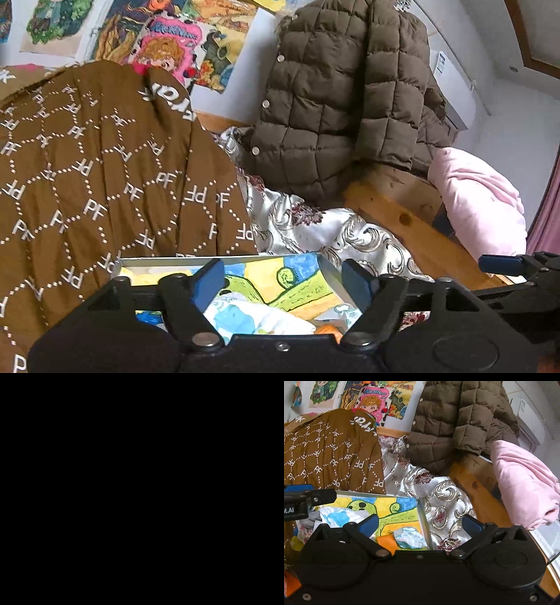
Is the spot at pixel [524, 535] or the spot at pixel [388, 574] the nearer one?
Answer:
The spot at pixel [388, 574]
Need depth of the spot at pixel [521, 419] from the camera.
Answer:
1205 mm
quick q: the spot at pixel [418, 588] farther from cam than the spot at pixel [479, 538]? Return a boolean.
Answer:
False
